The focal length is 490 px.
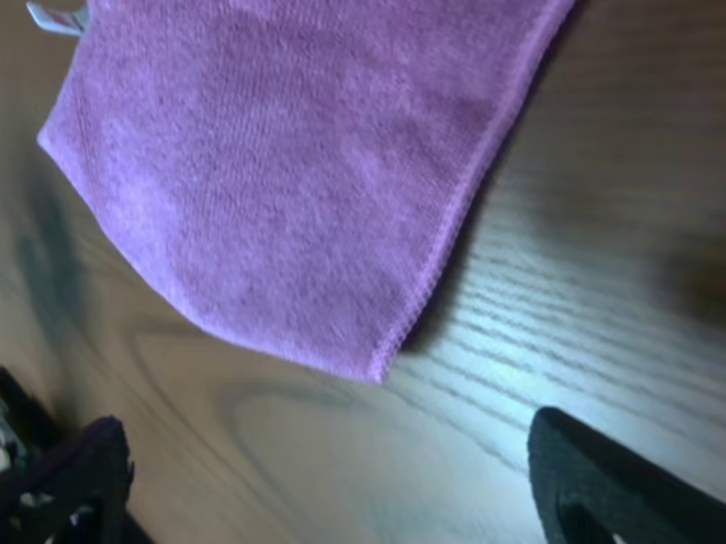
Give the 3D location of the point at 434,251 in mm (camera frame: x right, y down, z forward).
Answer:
(20, -6, 143)

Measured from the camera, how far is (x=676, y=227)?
0.109 metres

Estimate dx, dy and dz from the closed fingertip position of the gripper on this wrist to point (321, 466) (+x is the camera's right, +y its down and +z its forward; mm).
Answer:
(-8, 45, 106)

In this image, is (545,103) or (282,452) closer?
(545,103)

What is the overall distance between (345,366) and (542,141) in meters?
0.091

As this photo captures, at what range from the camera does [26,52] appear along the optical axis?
303 mm

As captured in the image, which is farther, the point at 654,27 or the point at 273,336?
the point at 273,336

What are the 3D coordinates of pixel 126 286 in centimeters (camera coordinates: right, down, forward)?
(-14.2, 0.9, 28.2)

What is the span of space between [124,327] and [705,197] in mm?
294

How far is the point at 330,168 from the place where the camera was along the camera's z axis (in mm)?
156

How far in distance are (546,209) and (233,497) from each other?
0.715 ft

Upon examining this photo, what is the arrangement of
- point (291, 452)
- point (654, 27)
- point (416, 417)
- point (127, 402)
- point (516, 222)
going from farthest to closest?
point (127, 402)
point (291, 452)
point (416, 417)
point (516, 222)
point (654, 27)

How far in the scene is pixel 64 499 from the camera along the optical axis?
6.9 cm

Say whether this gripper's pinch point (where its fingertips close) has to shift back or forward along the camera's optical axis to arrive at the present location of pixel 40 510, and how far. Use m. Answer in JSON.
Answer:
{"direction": "back", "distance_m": 0.032}

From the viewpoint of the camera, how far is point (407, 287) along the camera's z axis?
0.150 meters

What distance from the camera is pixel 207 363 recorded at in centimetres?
24.1

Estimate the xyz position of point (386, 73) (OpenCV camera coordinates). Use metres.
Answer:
(0.006, -0.056, 0.139)

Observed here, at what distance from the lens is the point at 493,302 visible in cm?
13.9

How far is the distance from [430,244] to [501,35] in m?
0.056

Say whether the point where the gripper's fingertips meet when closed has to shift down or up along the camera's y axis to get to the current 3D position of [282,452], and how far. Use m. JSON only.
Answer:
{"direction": "down", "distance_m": 0.046}

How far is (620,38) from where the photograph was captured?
0.108 m

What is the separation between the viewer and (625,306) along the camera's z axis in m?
0.119

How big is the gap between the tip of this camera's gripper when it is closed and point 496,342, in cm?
6.7

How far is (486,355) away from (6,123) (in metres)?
0.402

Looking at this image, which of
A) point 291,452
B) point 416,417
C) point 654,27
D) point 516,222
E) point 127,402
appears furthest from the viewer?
point 127,402

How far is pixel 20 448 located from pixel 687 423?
0.522 m

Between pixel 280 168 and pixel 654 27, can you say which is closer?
pixel 654 27
